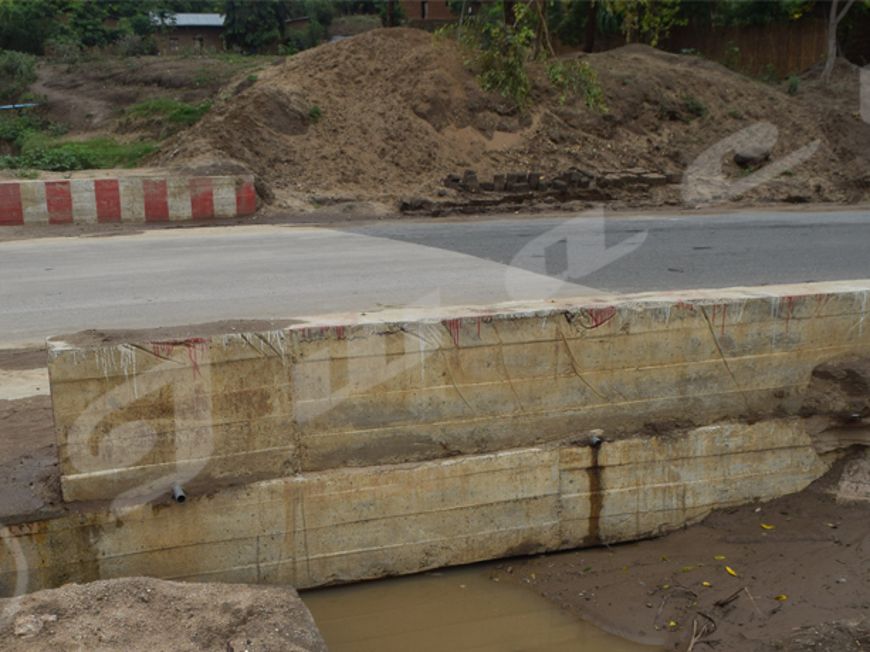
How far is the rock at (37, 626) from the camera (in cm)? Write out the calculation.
Endpoints: (13, 624), (56, 621)
Physical size ≈ 19.5 cm
Size in pixels = sqrt((56 - 13)^2 + (624 - 621)^2) = 43 px
Focal length ≈ 840 px
Depth = focal length * physical size / size in pixels = 840 * 19.5 / 43 = 380.9 cm
